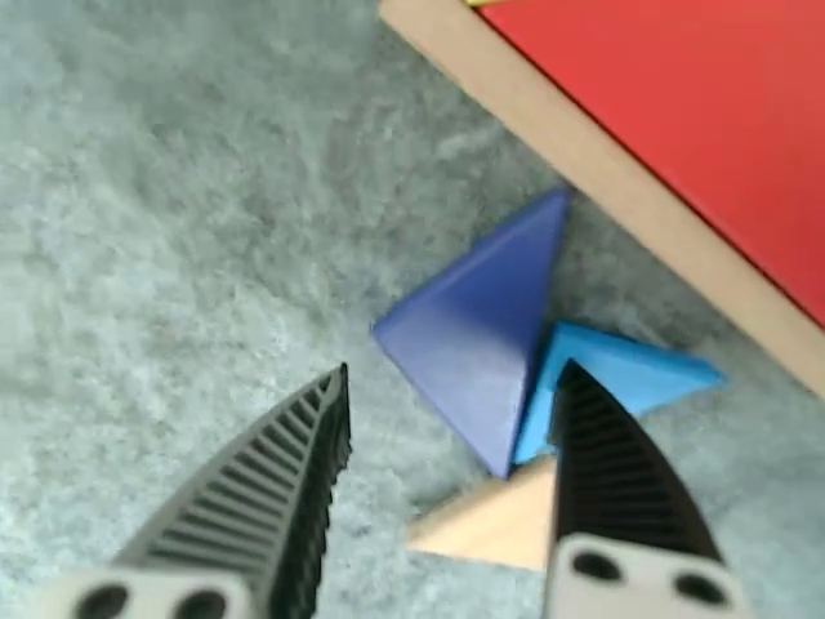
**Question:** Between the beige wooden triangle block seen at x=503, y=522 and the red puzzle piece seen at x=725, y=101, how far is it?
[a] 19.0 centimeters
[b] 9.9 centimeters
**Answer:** b

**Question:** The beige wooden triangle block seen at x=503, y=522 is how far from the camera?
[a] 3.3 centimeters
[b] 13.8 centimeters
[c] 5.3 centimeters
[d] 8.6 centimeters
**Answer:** b

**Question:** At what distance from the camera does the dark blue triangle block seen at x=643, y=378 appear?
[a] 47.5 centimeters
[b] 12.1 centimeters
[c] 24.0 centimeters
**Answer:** b

